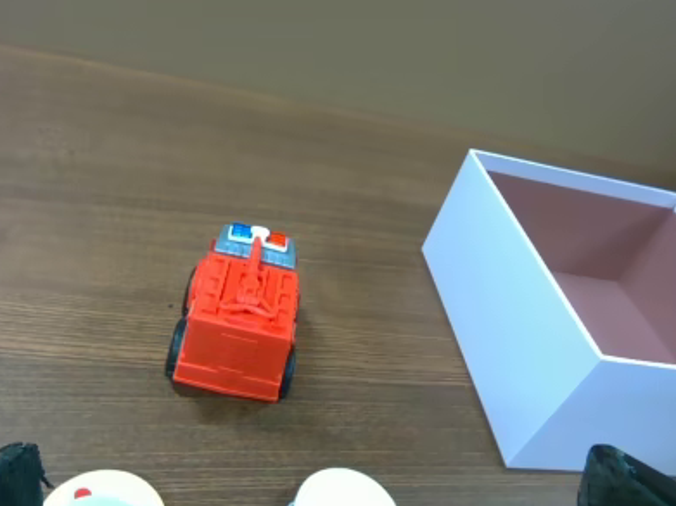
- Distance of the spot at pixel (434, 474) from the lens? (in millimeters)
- About 288 millimetres from the camera.
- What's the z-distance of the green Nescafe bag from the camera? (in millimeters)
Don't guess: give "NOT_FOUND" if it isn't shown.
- NOT_FOUND
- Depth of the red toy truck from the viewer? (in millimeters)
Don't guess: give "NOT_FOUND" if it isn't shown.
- About 243 millimetres from the camera.
